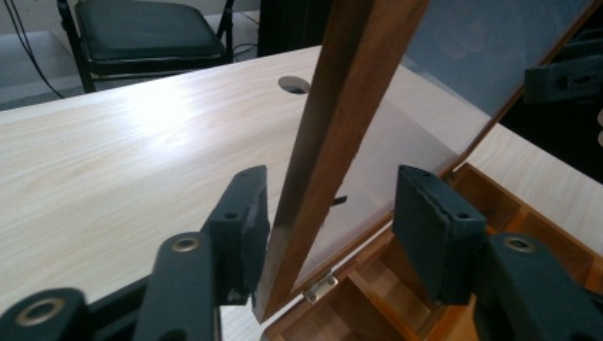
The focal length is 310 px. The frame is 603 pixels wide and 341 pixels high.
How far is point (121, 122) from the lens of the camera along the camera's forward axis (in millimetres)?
324

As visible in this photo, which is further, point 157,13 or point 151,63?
point 157,13

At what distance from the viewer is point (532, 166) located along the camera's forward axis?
1.415 feet

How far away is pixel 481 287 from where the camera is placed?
6.8cm

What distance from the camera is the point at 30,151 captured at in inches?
10.88

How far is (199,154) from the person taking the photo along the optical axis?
0.316 m

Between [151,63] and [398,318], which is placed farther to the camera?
[151,63]

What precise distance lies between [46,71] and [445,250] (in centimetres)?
168.6

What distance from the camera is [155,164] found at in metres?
0.296

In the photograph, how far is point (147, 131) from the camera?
32.3 cm

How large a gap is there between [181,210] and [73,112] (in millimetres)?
174

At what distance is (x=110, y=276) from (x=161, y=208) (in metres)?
0.065

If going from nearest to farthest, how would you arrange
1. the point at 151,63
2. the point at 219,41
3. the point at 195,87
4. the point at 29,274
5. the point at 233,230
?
the point at 233,230 → the point at 29,274 → the point at 195,87 → the point at 151,63 → the point at 219,41

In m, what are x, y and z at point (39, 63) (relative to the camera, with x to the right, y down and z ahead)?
(-1.118, -0.458, 1.303)

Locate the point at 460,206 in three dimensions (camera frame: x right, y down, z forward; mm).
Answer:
(38, 9, 74)

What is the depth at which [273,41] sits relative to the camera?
60.66 inches

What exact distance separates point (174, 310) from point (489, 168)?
45.0cm
